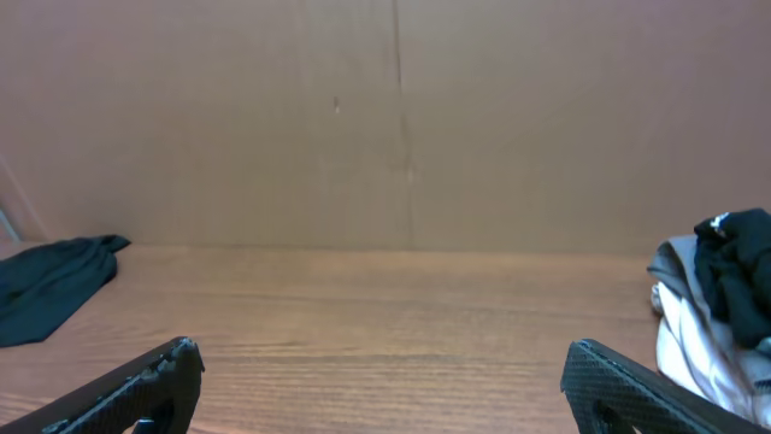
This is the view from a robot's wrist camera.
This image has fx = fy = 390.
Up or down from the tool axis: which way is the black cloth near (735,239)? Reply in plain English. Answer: In the gripper frame, pointing straight at the black cloth near (735,239) requires the gripper to move down.
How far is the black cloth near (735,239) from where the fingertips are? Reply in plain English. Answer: Straight-line range from the fingertips to the black cloth near (735,239): 38.9 cm.
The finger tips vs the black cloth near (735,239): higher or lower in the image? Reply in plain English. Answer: In the image, the finger tips appear lower than the black cloth near (735,239).
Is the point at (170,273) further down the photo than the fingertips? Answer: No.
